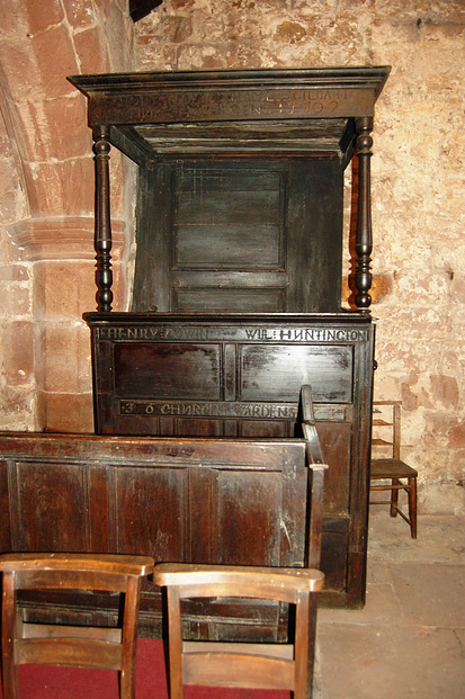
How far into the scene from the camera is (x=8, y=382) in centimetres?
310

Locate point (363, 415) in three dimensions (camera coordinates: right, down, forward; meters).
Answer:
(0.66, 0.33, 2.20)

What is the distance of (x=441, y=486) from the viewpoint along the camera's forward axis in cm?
319

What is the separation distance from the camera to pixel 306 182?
3.07m

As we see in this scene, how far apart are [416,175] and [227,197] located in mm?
1315

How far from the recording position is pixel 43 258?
113 inches

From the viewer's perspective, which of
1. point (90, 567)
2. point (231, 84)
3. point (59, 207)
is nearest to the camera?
point (90, 567)

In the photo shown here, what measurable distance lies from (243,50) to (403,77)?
1.12 metres

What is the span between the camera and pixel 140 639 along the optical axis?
1.60 m

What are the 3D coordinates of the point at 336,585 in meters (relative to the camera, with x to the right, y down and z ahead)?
(0.52, 1.18, 2.19)

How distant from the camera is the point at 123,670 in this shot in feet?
3.63

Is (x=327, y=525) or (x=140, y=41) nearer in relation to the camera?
(x=327, y=525)

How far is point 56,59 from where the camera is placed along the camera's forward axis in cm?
257

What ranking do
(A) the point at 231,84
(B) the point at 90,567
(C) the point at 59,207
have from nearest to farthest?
(B) the point at 90,567, (A) the point at 231,84, (C) the point at 59,207

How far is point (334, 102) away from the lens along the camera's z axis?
212cm

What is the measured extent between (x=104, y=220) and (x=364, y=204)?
4.59 ft

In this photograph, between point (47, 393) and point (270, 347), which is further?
point (47, 393)

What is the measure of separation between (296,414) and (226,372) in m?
0.43

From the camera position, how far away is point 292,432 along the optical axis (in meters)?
2.34

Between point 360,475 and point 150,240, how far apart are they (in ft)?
6.93

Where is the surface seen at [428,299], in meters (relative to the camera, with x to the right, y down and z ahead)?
(1.39, -0.35, 3.10)

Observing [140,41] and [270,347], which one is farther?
[140,41]

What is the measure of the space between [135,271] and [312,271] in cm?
127
